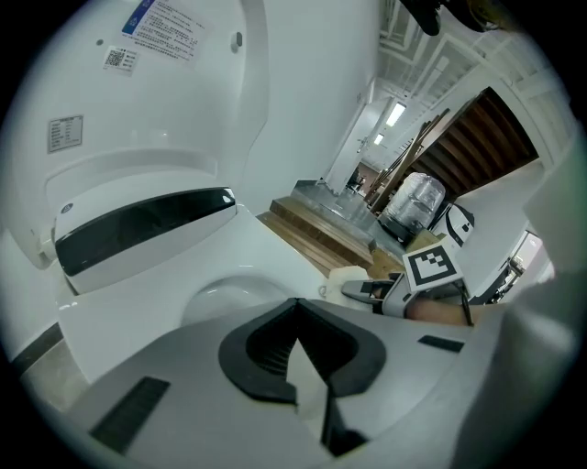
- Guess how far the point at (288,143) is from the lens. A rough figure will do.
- 0.83m
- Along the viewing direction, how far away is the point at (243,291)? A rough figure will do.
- 0.33m
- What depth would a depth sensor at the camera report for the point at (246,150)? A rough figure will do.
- 0.27m
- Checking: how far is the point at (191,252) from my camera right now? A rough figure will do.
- 0.18m
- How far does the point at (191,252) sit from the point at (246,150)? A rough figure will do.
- 0.24m
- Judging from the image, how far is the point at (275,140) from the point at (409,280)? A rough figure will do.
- 0.86m
